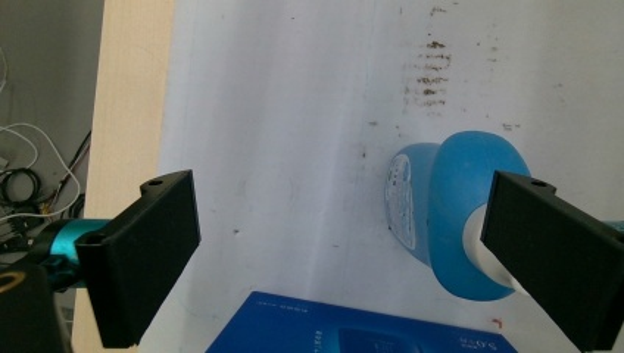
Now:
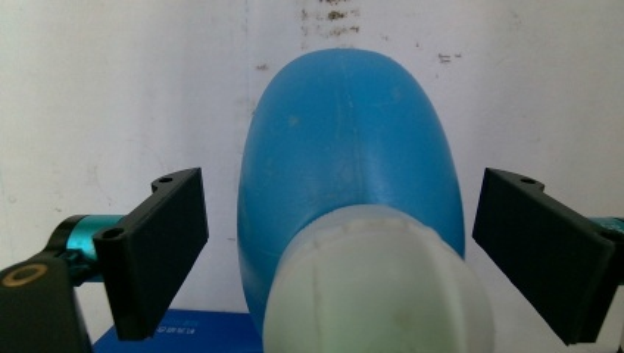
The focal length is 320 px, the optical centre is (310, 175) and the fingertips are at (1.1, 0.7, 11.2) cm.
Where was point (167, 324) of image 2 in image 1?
[285, 303]
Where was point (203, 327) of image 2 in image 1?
[312, 310]
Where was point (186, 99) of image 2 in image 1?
[316, 140]
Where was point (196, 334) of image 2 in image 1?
[309, 314]
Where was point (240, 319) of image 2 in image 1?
[332, 309]
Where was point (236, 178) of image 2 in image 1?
[346, 200]
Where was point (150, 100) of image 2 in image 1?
[291, 139]
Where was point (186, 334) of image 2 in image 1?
[301, 312]
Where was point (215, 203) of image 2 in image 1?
[327, 217]
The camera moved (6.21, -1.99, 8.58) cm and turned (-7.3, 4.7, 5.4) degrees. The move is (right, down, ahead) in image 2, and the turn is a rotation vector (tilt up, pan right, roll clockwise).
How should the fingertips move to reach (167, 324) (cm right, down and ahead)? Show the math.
Match in image 1: (285, 303)
Lens distortion: small
With the camera's turn undone = (285, 303) rotated by (7.3, -4.7, -5.4) degrees = (270, 262)
Disparity in x = 270 - 167 = 103 px
Pixels from centre = 270 - 310 = -40 px
Depth = (focal length * move right - pixels from centre * move ahead) / disparity = (320 * 6.21 - (-40) * 8.58) / 103 = (1987.2 - (-343.2)) / 103 = 2330.4 / 103 = 22.6 cm
Right of the camera = (x - centre x) * depth / focal length = (167 - 310) * 22.6 / 320 = -10.1 cm
Down from the camera = (y - centre y) * depth / focal length = (324 - 175) * 22.6 / 320 = 10.5 cm
From the fingertips = (right, down, depth) - fingertips = (-10.1, 10.5, 22.6) - (1.1, 0.7, 11.2) = (-11.2, 9.8, 11.4) cm
If I closed now, would that point be between the fingertips? no
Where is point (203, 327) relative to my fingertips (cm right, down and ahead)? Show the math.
Match in image 1: (312, 310)
Lens distortion: small
With the camera's turn undone = (312, 310) rotated by (7.3, -4.7, -5.4) degrees = (297, 265)
Disparity in x = 297 - 203 = 94 px
Pixels from centre = 297 - 310 = -13 px
Depth = (focal length * move right - pixels from centre * move ahead) / disparity = (320 * 6.21 - (-13) * 8.58) / 94 = (1987.2 - (-111.54)) / 94 = 2098.74 / 94 = 22.3 cm
Right of the camera = (x - centre x) * depth / focal length = (203 - 310) * 22.3 / 320 = -7.5 cm
Down from the camera = (y - centre y) * depth / focal length = (327 - 175) * 22.3 / 320 = 10.6 cm
From the fingertips = (right, down, depth) - fingertips = (-7.5, 10.6, 22.3) - (1.1, 0.7, 11.2) = (-8.6, 9.9, 11.1) cm
If I closed now, would that point be between the fingertips? no
